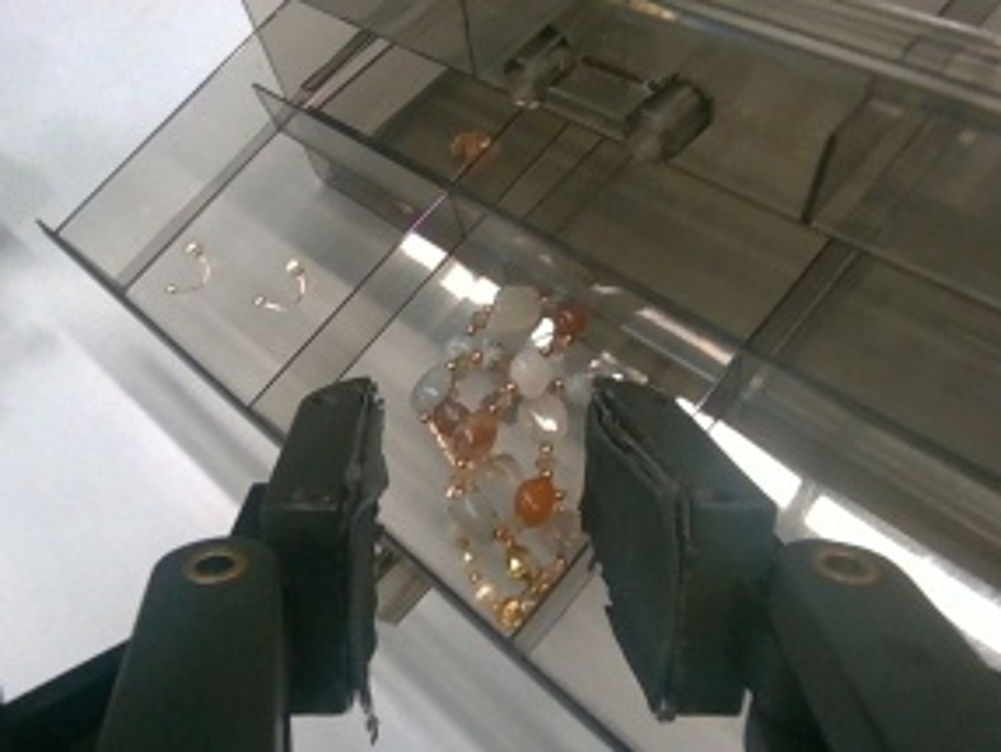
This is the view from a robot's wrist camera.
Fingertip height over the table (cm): 7.5
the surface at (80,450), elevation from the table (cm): 0.0
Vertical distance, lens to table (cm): 17.6
